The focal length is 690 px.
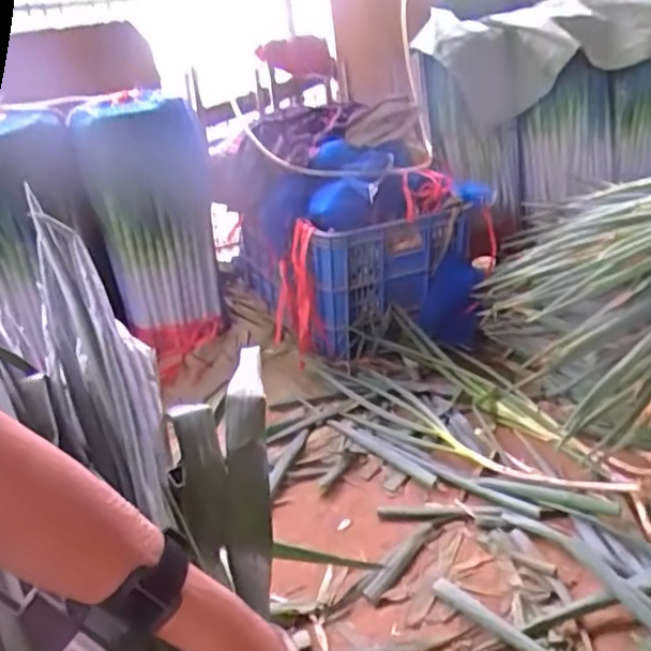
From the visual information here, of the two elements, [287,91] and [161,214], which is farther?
[287,91]

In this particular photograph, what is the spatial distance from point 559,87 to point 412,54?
13.28 inches

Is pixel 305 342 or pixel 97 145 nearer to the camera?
pixel 97 145

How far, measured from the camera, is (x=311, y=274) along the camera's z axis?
1.426m

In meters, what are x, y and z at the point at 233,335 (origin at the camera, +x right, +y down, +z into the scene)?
(-0.219, 0.024, 1.660)

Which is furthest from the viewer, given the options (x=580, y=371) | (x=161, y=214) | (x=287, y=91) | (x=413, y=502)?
(x=287, y=91)

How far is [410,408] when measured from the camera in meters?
1.351

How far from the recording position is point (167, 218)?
1.418 metres

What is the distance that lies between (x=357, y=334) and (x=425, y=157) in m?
0.406

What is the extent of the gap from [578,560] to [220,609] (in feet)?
2.512

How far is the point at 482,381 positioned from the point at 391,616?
21.63 inches

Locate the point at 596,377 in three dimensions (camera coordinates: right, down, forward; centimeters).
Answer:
(49.3, 9.4, 125.7)

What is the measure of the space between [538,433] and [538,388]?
0.132 m

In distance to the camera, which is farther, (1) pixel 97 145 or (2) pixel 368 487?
(1) pixel 97 145

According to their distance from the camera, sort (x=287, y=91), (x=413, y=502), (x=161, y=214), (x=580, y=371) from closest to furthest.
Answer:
(x=413, y=502)
(x=580, y=371)
(x=161, y=214)
(x=287, y=91)

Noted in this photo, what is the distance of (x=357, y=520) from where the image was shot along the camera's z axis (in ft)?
3.727

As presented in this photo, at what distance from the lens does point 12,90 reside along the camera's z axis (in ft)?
4.515

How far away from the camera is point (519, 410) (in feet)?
4.316

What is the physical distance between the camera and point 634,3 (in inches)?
57.45

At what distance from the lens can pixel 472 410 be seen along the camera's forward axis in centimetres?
133.6

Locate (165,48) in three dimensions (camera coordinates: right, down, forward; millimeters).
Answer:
(-337, -582, 1456)

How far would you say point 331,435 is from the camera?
1.329m

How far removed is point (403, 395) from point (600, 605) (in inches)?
21.73
